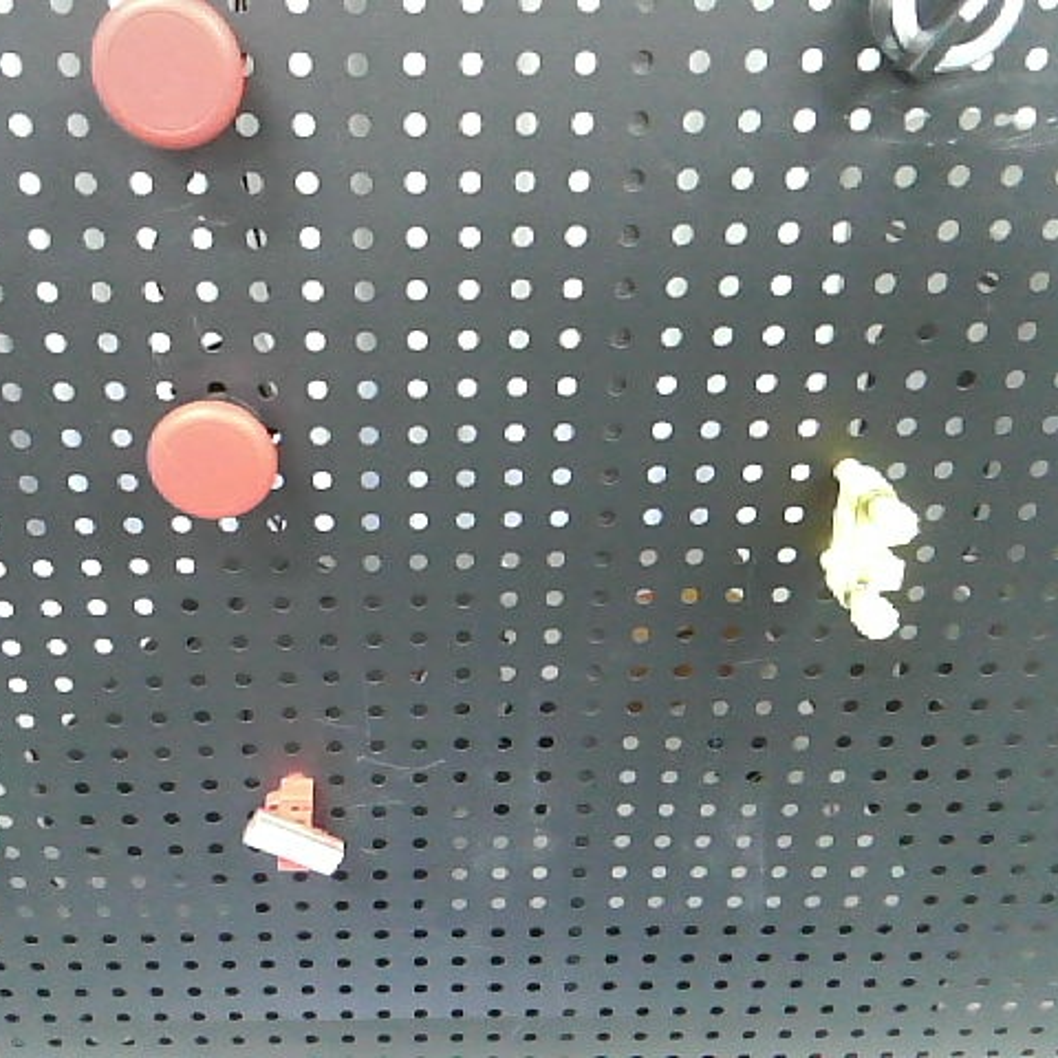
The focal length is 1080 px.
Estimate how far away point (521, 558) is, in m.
0.371
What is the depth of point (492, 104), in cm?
30.6
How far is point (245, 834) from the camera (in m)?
0.421
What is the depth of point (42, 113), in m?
0.306
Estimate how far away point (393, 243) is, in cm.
32.3
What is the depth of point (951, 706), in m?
0.403
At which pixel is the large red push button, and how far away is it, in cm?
(173, 76), 28.0 cm
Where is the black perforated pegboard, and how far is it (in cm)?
(530, 527), 36.7 cm
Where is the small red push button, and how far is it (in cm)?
(210, 459), 32.6 cm
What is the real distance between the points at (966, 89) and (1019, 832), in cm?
28.4
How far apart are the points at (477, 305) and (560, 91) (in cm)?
6.5
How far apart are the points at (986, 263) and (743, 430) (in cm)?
8.6
